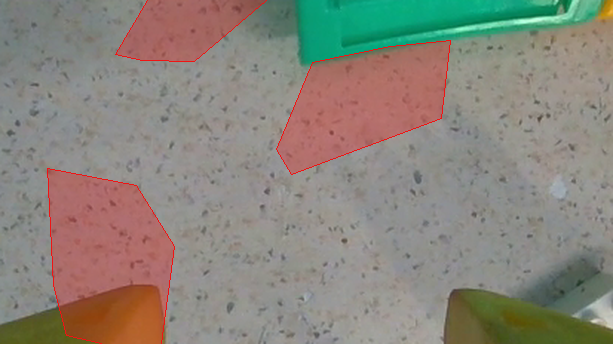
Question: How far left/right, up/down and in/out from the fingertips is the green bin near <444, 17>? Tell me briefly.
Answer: The move is 5.3 centimetres to the right, 0.3 centimetres up and 14.5 centimetres forward.

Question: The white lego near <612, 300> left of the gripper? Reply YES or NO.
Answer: NO

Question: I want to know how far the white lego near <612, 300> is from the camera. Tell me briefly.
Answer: 23.0 centimetres, roughly.

